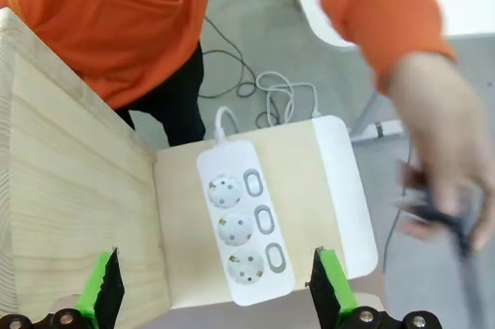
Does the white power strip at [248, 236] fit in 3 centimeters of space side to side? No
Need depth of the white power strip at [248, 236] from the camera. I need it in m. 0.361 meters
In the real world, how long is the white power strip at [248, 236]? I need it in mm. 177 millimeters
